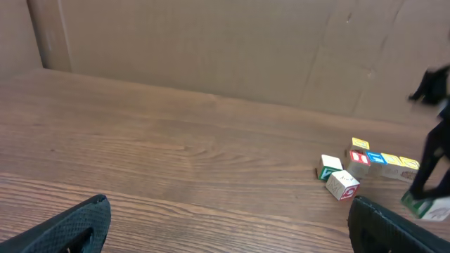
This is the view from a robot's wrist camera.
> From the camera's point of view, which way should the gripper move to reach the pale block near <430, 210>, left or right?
Right.
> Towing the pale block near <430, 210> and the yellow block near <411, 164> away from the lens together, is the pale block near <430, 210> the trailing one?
Yes.
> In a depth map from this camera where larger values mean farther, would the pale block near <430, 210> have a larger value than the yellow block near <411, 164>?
No.
